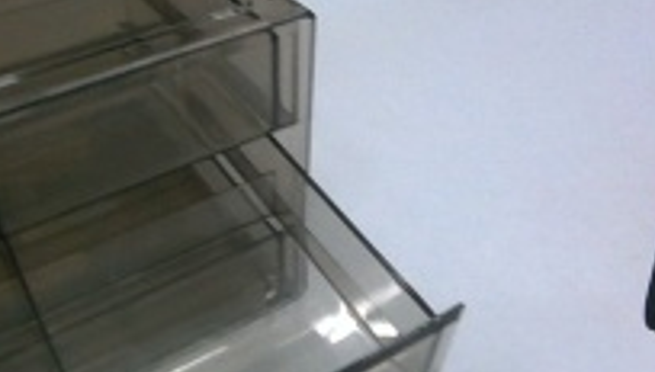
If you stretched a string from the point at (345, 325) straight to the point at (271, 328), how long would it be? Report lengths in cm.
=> 2.4
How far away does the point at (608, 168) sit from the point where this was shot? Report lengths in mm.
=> 290
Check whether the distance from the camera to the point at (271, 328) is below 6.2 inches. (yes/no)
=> no
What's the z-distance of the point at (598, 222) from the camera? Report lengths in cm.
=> 26.7
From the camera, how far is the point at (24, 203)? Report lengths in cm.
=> 14.7
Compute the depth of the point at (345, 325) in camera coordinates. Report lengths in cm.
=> 22.7
